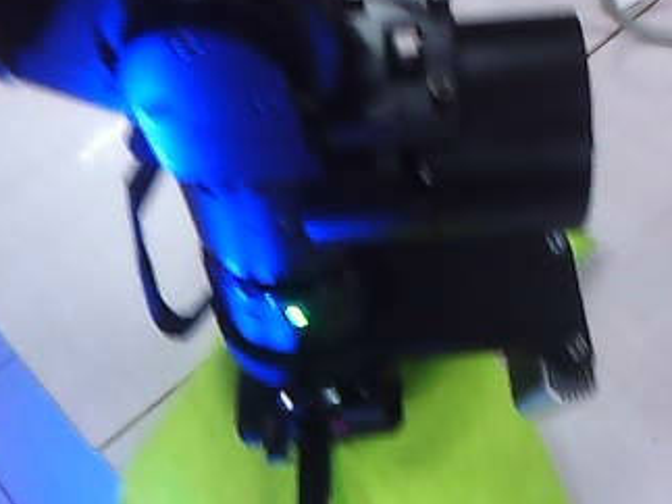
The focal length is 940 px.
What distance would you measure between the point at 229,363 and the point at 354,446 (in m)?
0.065

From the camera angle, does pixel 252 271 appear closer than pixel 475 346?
Yes

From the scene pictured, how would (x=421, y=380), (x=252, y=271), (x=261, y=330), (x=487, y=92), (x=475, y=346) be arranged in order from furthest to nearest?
1. (x=421, y=380)
2. (x=475, y=346)
3. (x=261, y=330)
4. (x=252, y=271)
5. (x=487, y=92)

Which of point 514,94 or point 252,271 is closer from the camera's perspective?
point 514,94

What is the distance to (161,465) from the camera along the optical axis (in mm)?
386

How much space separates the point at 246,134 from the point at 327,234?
4.7cm

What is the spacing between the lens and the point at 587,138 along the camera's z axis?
228 mm

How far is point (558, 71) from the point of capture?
225mm

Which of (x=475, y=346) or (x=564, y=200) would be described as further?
(x=475, y=346)

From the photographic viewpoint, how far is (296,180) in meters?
0.213

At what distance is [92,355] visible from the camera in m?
0.442

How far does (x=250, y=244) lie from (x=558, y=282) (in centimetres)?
12.8

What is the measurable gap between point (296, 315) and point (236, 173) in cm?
7.8

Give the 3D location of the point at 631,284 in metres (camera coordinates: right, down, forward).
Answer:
(0.142, 0.016, 0.448)

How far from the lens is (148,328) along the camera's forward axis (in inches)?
17.61

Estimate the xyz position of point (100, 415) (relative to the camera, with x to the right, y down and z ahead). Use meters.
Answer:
(-0.105, 0.073, 0.430)

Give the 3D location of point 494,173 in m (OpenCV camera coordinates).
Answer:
(0.038, -0.019, 0.225)

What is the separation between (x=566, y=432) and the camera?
1.375 feet

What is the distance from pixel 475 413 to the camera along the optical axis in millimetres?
408

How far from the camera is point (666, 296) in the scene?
1.460 ft

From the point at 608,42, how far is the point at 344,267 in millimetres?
306

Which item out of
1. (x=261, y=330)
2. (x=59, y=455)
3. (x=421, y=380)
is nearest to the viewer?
(x=261, y=330)

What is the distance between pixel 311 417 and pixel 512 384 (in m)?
0.072
